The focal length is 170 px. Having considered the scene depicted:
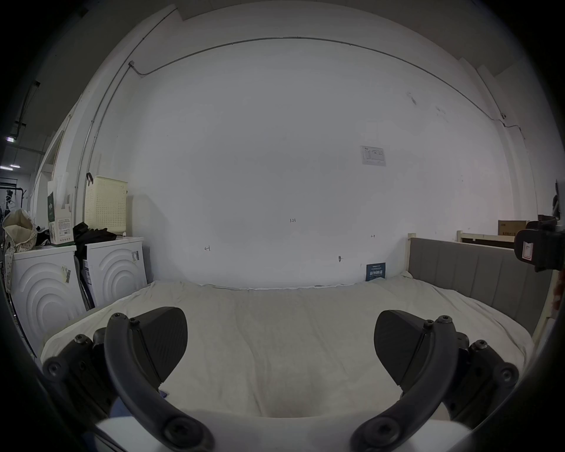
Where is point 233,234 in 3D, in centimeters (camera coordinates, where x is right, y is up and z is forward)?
(-35.7, -5.3, 117.8)

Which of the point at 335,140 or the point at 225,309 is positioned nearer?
the point at 225,309

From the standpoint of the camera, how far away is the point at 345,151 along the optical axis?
1.150 metres

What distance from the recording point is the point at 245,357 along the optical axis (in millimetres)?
423

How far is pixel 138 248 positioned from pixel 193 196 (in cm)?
64.2

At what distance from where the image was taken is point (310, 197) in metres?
1.163

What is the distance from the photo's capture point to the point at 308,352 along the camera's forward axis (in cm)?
45.5

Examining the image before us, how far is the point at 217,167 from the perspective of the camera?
1.173 metres

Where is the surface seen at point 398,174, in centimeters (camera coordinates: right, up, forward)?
(96.3, 43.9, 114.3)

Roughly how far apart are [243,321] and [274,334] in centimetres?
16.6

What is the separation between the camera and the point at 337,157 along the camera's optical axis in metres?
1.153

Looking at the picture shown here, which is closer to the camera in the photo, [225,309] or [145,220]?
[225,309]

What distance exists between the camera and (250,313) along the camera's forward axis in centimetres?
72.2

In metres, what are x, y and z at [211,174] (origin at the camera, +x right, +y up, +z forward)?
(-0.551, 0.399, 1.175)

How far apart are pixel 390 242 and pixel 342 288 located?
0.553 metres

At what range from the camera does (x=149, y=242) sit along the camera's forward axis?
120.2 centimetres

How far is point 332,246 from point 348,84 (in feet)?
4.941

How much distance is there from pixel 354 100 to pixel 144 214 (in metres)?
2.173

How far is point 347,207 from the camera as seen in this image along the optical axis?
1158mm

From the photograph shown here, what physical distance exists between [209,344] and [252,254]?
0.744 meters
